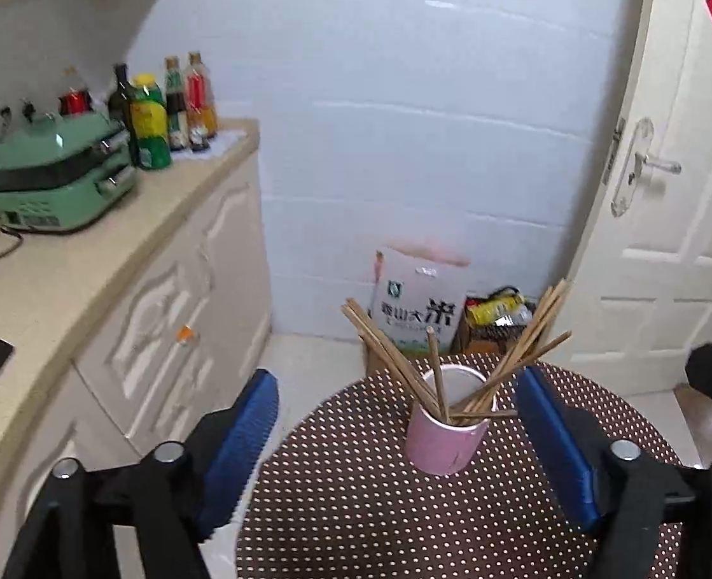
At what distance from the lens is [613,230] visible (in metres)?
0.79

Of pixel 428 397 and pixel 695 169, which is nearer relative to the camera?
pixel 428 397

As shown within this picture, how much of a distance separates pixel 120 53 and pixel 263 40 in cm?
49.1

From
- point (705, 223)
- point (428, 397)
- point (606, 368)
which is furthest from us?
point (606, 368)

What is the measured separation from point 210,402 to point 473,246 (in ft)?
2.83

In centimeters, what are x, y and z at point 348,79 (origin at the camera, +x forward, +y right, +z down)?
(89.3, -2.9, -52.6)

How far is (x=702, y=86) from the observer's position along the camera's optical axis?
1.740 ft

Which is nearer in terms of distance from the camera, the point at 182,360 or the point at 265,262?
the point at 182,360

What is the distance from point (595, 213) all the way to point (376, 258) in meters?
0.66

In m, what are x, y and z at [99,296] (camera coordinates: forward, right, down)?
(0.492, -0.382, 0.015)

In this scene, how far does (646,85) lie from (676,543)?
82.4 centimetres

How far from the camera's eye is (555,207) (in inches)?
40.07

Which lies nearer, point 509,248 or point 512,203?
point 512,203

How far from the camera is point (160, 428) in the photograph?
2.256 feet

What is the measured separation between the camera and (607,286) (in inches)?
35.43

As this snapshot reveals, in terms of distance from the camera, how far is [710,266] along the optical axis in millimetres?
834

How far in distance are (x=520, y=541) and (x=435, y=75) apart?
0.96 metres

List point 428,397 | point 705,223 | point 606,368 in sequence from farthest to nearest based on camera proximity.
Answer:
point 606,368, point 705,223, point 428,397

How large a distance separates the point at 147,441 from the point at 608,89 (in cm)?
134.2

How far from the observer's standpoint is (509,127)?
0.90 metres

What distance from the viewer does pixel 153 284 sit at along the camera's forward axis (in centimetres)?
64.8

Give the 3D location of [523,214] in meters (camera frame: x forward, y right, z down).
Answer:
(1.047, 0.481, -0.216)

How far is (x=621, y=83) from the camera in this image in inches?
29.63
